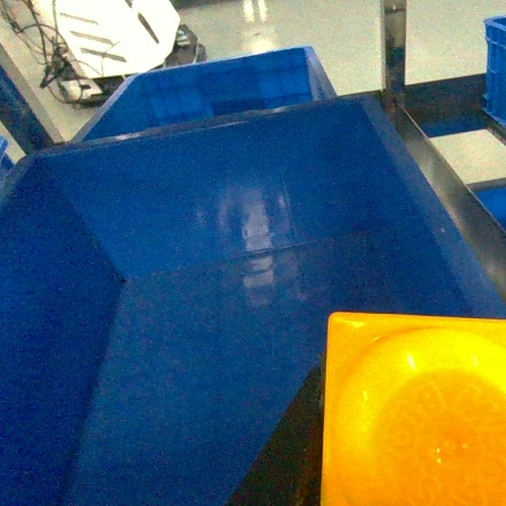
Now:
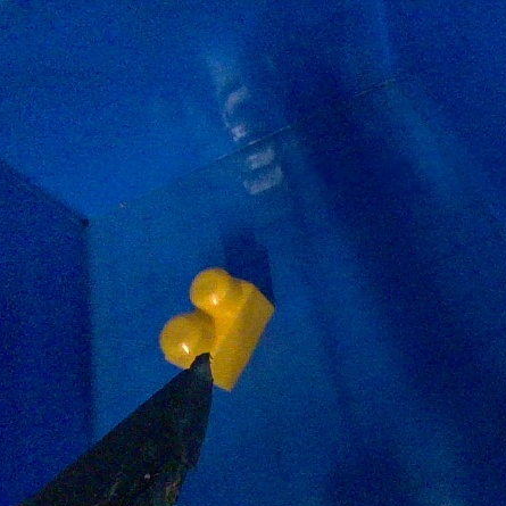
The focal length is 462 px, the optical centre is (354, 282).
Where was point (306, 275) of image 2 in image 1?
[270, 347]
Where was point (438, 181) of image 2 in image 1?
[377, 301]
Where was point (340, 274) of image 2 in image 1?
[294, 350]
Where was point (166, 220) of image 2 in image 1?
[181, 292]
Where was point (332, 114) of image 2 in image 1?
[318, 244]
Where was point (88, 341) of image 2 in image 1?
[98, 363]
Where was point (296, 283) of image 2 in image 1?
[261, 351]
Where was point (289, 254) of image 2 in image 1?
[262, 330]
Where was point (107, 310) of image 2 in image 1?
[119, 346]
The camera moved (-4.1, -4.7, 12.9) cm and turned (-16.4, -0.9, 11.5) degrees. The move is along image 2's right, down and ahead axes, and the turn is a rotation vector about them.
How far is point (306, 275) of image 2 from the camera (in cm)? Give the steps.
Same point in image 1: (270, 347)
Lens distortion: small
Without the rotation = (270, 347) rotated by (16.4, 0.9, -11.5) degrees = (279, 229)
Parallax in y = 229 - 275 = -46 px
Pixels from centre = 229 - 282 = -53 px
Depth = (focal length * move down - pixels from centre * move ahead) / parallax = (462 * (-4.7) - (-53) * 12.9) / (-46) = (-2171.4 - (-683.7)) / (-46) = -1487.7 / (-46) = 32.3 cm
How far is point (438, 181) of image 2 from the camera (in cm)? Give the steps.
Same point in image 1: (377, 301)
Lens distortion: small
Without the rotation = (377, 301) rotated by (16.4, 0.9, -11.5) degrees = (375, 161)
Parallax in x = 375 - 438 = -63 px
Pixels from centre = 375 - 354 = 21 px
Depth = (focal length * move right - pixels from centre * move ahead) / parallax = (462 * (-4.1) - 21 * 12.9) / (-63) = (-1894.2 - 270.9) / (-63) = -2165.1 / (-63) = 34.4 cm
